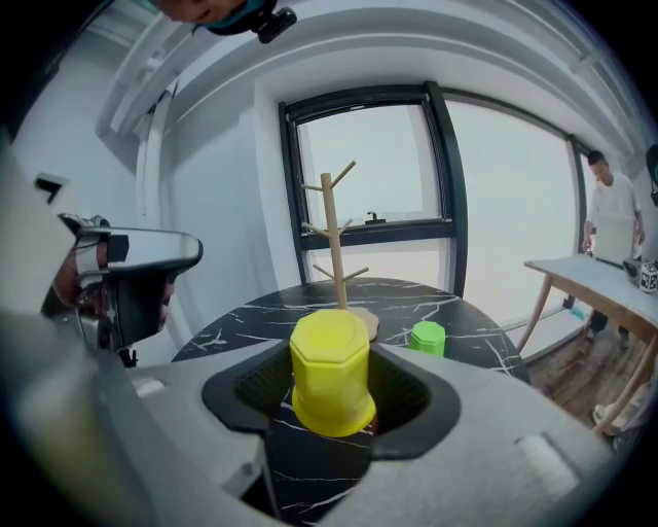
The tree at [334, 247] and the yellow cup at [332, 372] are 249 mm apart.
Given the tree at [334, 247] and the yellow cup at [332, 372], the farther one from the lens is the tree.
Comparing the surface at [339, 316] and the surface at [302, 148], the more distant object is the surface at [302, 148].
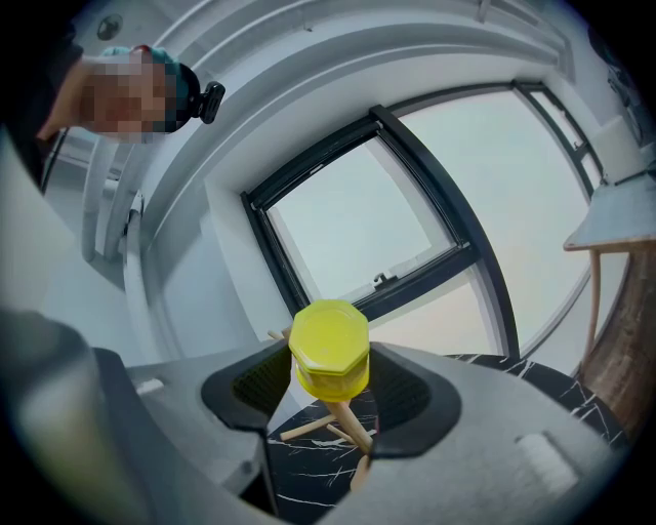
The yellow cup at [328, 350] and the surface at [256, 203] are 911 mm apart.
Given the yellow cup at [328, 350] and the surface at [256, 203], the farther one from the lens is the surface at [256, 203].
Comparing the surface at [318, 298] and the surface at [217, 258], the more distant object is the surface at [318, 298].
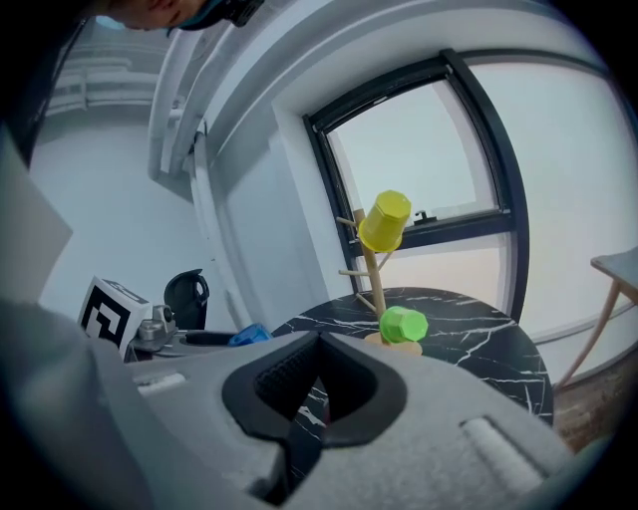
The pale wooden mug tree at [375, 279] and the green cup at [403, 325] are 98 mm apart.
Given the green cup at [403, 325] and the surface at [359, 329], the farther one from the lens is the surface at [359, 329].
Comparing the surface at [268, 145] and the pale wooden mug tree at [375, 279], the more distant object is the surface at [268, 145].
